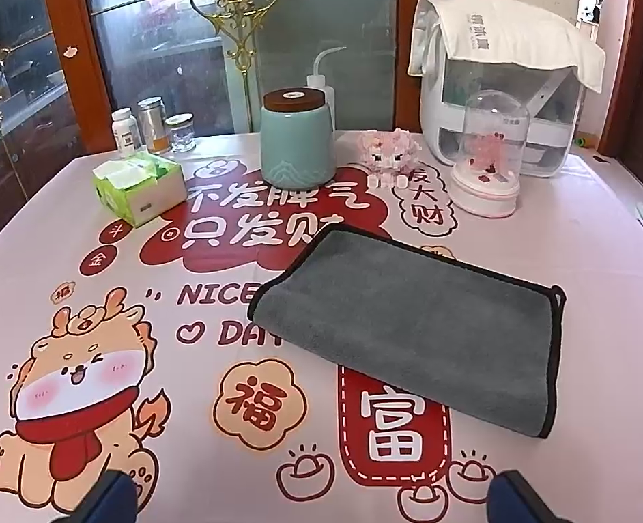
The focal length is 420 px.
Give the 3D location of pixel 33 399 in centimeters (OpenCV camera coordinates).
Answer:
(-30.4, 12.8, 34.5)

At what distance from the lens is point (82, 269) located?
1.668 ft

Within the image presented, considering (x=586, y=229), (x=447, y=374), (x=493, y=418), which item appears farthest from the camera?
(x=586, y=229)

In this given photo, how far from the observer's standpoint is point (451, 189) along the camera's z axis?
1.945 ft

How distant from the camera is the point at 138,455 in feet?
0.985

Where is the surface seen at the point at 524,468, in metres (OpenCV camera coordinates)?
(0.169, 0.159, 0.281)

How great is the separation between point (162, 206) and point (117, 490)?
0.552 metres

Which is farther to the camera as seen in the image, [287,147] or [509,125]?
[287,147]

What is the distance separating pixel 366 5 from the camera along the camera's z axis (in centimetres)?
69.4

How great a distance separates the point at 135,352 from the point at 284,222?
25.9 centimetres

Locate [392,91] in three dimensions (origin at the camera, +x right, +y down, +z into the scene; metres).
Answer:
(0.144, -0.354, 0.803)

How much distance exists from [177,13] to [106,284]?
57.5cm

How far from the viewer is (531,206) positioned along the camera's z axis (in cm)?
59.2

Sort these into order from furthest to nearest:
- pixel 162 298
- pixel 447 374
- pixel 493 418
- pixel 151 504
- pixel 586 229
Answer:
pixel 586 229 > pixel 162 298 > pixel 447 374 > pixel 493 418 > pixel 151 504

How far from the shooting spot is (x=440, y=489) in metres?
0.274

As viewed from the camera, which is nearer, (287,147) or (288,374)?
(288,374)

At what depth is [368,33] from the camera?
73.2cm

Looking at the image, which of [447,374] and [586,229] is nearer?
[447,374]

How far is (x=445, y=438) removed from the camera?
0.309 metres

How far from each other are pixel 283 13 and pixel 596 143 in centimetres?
314.8

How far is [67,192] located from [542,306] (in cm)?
81.4

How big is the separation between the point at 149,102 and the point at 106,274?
16.14 inches

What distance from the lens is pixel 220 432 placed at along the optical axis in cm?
31.9
